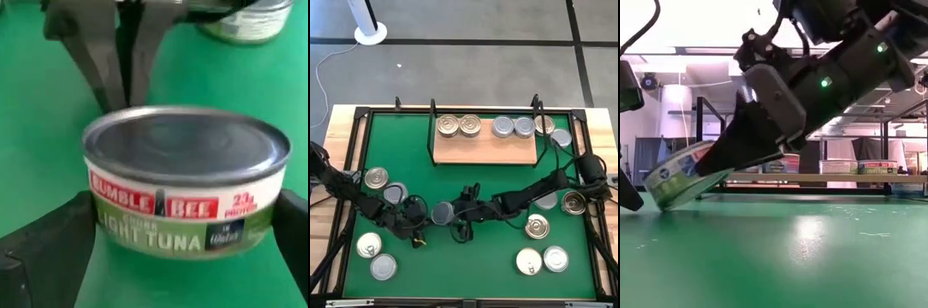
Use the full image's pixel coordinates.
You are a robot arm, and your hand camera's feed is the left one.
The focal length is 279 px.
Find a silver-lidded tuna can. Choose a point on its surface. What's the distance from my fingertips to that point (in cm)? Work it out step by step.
Where the fingertips would meet: pixel (184, 202), depth ≈ 10.9 cm
Silver-lidded tuna can: pixel (187, 179), depth ≈ 8.2 cm
Ahead = object depth − fingertip depth = 8.2 − 10.9 = -2.7 cm
Right of the fingertips ≈ -0.2 cm
Down from the fingertips ≈ -1.1 cm
Distance = √(ahead² + right² + down²) = √((-2.7)² + (-0.2)² + (-1.1)²) = 2.9 cm
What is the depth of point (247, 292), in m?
0.137
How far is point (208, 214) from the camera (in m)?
0.087
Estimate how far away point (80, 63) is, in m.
0.150
